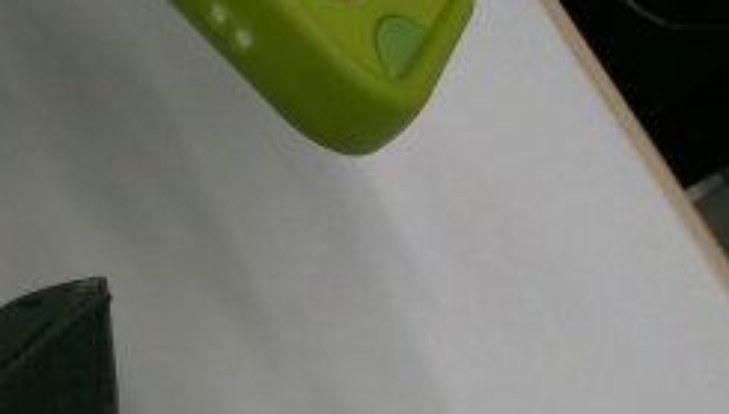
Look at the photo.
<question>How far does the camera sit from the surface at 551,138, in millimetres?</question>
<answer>329 millimetres</answer>
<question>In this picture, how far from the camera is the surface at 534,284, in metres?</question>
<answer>0.253 metres</answer>
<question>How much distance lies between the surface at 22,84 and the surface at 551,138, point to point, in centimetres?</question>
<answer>24.5 centimetres</answer>
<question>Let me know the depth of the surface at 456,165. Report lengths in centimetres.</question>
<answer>26.4 centimetres</answer>
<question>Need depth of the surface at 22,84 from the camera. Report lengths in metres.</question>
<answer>0.163 metres</answer>
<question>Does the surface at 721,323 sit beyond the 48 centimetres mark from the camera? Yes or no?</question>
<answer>no</answer>
